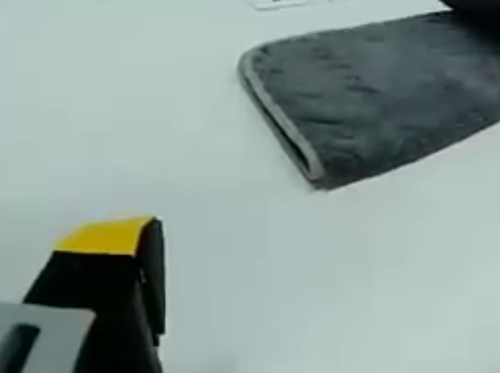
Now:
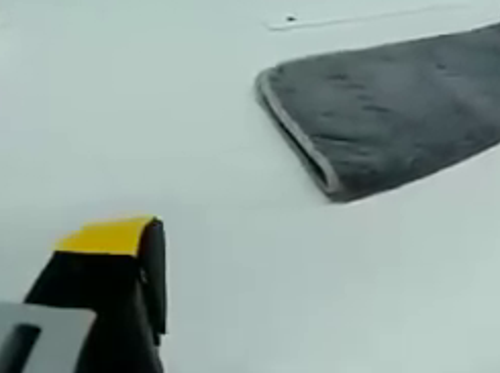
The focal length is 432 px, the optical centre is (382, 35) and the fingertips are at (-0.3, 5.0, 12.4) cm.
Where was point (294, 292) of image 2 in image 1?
[279, 286]
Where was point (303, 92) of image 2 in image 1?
[287, 73]
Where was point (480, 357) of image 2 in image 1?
[473, 358]
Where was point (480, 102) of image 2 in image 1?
[472, 81]
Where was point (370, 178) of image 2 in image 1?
[355, 163]
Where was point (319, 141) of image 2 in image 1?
[303, 125]
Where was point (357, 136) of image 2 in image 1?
[342, 119]
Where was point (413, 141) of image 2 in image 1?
[401, 123]
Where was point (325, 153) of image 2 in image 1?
[309, 138]
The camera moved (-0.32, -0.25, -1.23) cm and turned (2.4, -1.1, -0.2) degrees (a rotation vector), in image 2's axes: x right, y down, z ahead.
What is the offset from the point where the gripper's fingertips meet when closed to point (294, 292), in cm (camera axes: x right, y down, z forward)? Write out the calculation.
In image 1: (279, 286)
Lens distortion: too large to triangulate
Depth ≈ 17.2 cm
Right of the camera ≈ -4.1 cm
Down from the camera ≈ 12.0 cm
From the fingertips = (right, down, depth) - fingertips = (-4.1, 12.0, 17.2) - (-0.3, 5.0, 12.4) = (-3.8, 7.0, 4.8) cm
Between the fingers? no
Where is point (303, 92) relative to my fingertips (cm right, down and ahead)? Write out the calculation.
In image 1: (287, 73)
Lens distortion: small
Without the rotation = (287, 73) rotated by (-2.4, 1.1, 0.2) degrees = (295, 91)
Disparity in x = 295 - 303 = -8 px, too small to triangulate
Depth ≈ 33.8 cm
Right of the camera ≈ -6.4 cm
Down from the camera ≈ 4.6 cm
From the fingertips = (right, down, depth) - fingertips = (-6.4, 4.6, 33.8) - (-0.3, 5.0, 12.4) = (-6.1, -0.4, 21.4) cm
Between the fingers? no
